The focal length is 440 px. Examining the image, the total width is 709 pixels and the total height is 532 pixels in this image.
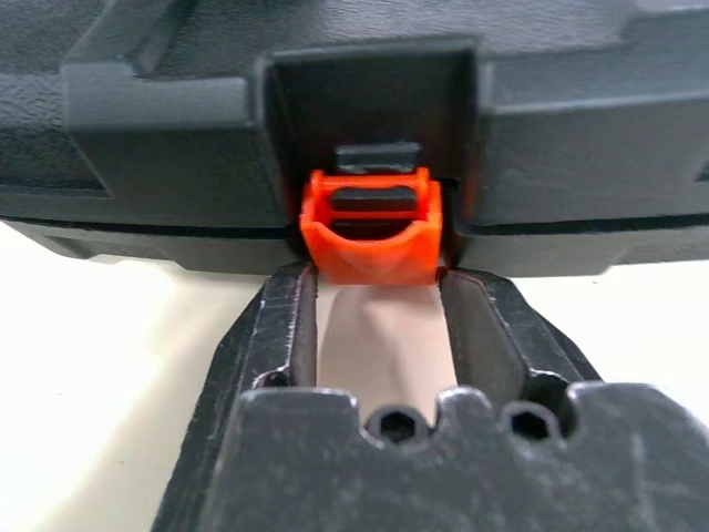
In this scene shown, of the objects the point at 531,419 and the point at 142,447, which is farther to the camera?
the point at 142,447

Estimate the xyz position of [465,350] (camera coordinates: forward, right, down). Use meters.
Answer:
(0.085, 0.023, 0.017)

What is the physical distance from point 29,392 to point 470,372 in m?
0.11

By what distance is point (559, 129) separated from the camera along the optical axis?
2.38 inches

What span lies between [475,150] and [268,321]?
0.137ft

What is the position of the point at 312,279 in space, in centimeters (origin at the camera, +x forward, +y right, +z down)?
(9.6, -0.8, 0.4)

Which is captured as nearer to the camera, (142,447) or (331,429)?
(331,429)

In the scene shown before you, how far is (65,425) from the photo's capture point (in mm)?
109

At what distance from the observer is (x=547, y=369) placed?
62 millimetres

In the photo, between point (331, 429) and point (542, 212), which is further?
point (542, 212)

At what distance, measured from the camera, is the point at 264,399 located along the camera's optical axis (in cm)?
5.6

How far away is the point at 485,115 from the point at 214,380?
54 millimetres

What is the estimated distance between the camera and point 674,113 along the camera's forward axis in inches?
2.28

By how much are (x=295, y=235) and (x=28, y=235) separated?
7.8 centimetres

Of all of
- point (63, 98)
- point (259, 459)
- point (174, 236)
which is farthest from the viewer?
point (174, 236)

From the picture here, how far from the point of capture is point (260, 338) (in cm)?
6.7

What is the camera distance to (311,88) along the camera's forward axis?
69 millimetres

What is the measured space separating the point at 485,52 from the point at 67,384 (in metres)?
0.12

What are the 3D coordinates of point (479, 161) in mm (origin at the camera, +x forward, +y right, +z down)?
(67, 20, -16)

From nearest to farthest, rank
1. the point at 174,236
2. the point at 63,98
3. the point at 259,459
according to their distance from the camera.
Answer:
1. the point at 259,459
2. the point at 63,98
3. the point at 174,236

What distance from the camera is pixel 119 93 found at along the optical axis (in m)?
0.07

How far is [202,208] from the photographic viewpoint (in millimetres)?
82

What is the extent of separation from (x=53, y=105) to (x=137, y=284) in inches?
2.59
